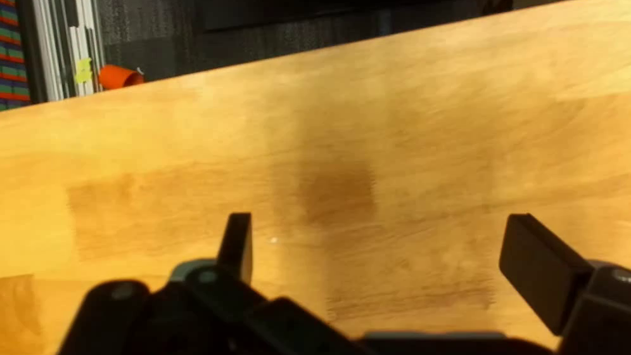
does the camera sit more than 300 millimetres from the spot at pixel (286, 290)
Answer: Yes.
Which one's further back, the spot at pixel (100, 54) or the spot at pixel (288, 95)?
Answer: The spot at pixel (100, 54).
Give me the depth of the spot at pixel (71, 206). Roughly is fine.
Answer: 426 millimetres.
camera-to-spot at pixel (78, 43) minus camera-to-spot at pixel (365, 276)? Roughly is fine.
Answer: 783 millimetres.
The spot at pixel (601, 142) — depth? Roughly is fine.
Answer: 365 millimetres.
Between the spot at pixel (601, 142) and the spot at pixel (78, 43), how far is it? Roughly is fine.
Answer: 1197 millimetres.
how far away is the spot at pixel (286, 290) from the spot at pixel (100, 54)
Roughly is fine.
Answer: 1042 millimetres.
